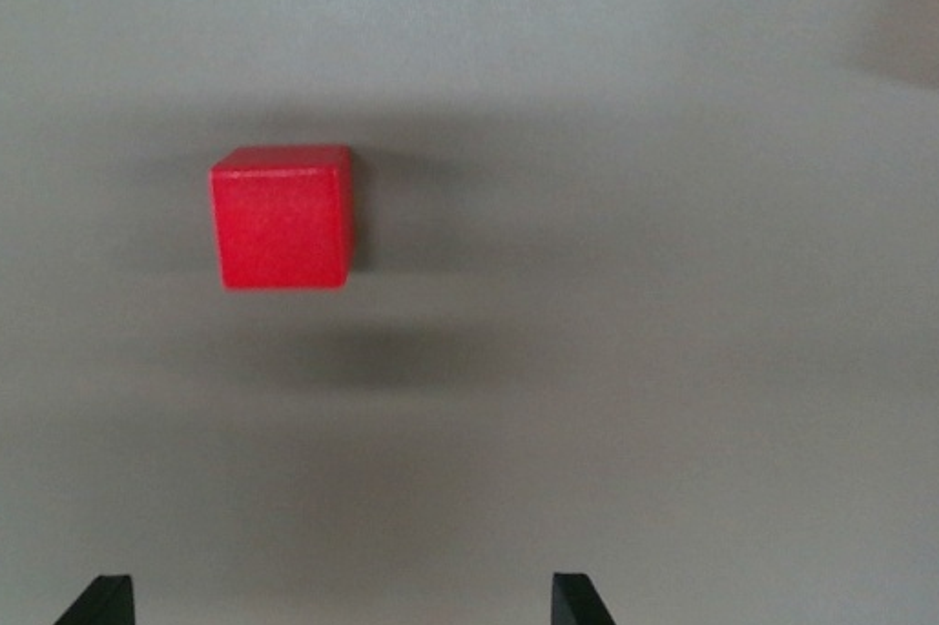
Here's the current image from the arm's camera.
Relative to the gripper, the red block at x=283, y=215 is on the left.
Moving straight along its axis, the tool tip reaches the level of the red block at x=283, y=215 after 11.3 cm.
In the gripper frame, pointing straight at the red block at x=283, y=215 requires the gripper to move up.
